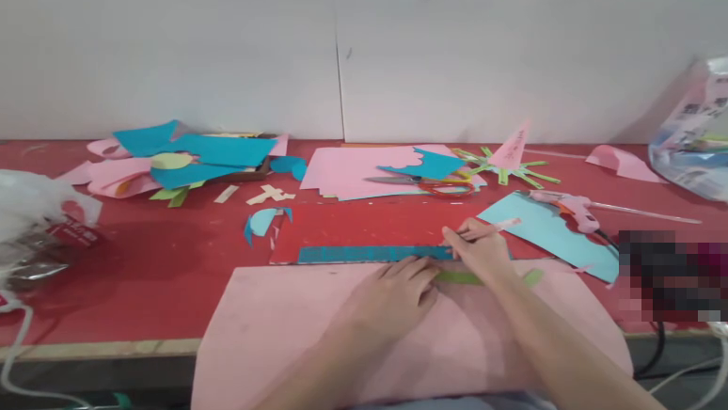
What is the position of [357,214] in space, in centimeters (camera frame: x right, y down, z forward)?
(-1.0, 2.0, 49.5)

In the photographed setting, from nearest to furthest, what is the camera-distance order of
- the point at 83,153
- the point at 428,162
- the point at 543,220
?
the point at 543,220 → the point at 428,162 → the point at 83,153

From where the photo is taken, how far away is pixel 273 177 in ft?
1.974

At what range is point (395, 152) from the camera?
27.01 inches

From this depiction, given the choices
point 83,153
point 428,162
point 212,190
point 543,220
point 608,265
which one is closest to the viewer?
point 608,265

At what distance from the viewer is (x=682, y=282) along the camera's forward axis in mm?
370

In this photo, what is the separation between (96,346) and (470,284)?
41.1 cm

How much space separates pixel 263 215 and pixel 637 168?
787 millimetres

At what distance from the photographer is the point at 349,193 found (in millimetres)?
549

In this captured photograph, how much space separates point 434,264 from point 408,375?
0.158 meters

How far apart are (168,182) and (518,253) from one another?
0.610 meters

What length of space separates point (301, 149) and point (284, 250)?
38.9 centimetres

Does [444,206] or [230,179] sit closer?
[444,206]

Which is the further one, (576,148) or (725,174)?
(576,148)

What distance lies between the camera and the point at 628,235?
1.347 ft

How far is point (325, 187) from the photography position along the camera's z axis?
568 mm

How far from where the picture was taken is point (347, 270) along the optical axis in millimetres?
398

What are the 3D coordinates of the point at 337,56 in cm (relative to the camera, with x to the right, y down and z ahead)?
(-5.1, -38.7, 57.0)

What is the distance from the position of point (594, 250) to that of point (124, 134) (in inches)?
36.46

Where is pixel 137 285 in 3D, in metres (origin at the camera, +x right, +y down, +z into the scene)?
(-0.274, 0.129, 0.386)

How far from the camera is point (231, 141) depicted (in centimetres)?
68.2

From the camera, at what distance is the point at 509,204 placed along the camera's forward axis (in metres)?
0.514
